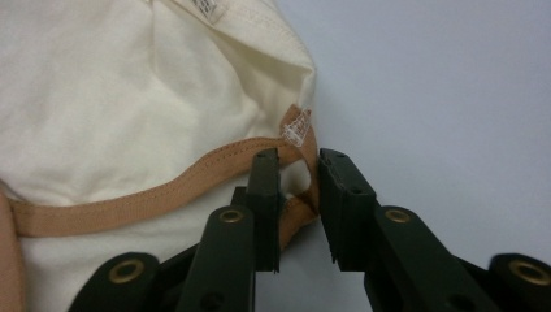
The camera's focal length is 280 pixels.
Q: how far between the garment at <117, 98> and the spot at pixel <306, 204>
Answer in a sentence.
A: The distance from the garment at <117, 98> to the spot at pixel <306, 204> is 8.4 cm.
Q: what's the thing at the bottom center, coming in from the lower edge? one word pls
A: Gripper
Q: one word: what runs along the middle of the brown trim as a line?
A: Stitching
Q: Tell me the distance from the camera to the garment at <117, 98>. Answer in a sentence.
A: The distance from the camera to the garment at <117, 98> is 11.1 cm.
Q: Camera distance of the spot at pixel <252, 220>? Answer in a sentence.
A: From where the picture was taken, the spot at pixel <252, 220> is about 6.7 cm away.
Q: Who is nearer to the camera, the spot at pixel <131, 289> or the spot at pixel <95, 40>? Answer in a sentence.
A: Of the spot at pixel <131, 289> and the spot at pixel <95, 40>, the shallower in depth is the spot at pixel <131, 289>.
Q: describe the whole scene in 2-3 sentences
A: A cream fabric item with brown trim lies on a plain pale surface, filling the left side of the view. Two black gripper fingers with brass-colored fittings reach in from the bottom, with part of the trimmed edge at their tips. The right side of the surface is empty apart from the gripper.
